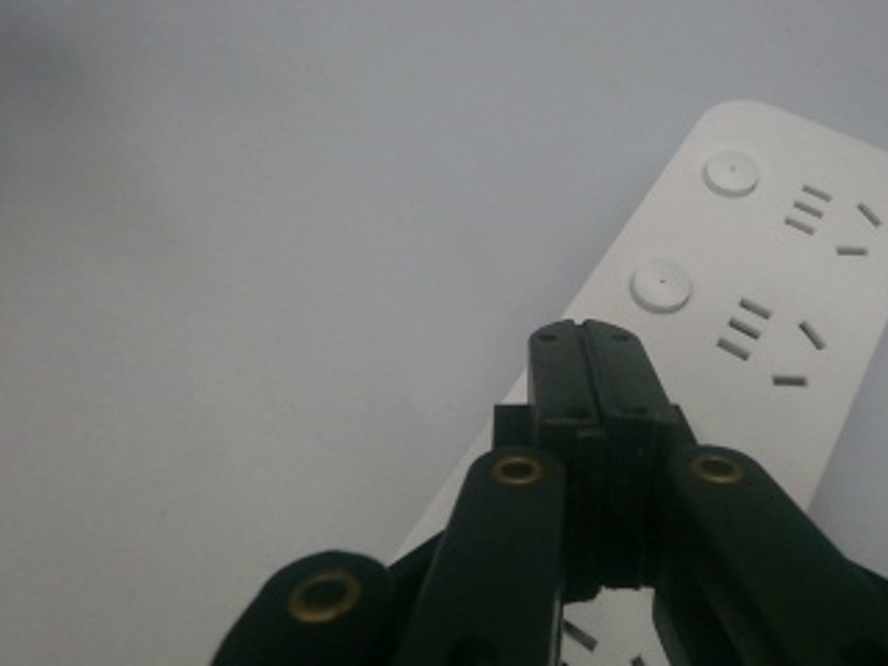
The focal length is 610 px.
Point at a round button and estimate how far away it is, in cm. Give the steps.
Location: (661, 284)
Edge pixels: (634, 273), (686, 299)
Size in pixels = √((686 − 634)² + (299 − 273)²) = 58 px
True size ≈ 1.4 cm
Distance = focal length × true size ÷ size in pixels = 610 × 1.4 ÷ 58 = 14.7 cm
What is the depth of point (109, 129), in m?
0.22
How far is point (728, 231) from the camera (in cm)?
15.7
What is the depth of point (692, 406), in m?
0.14
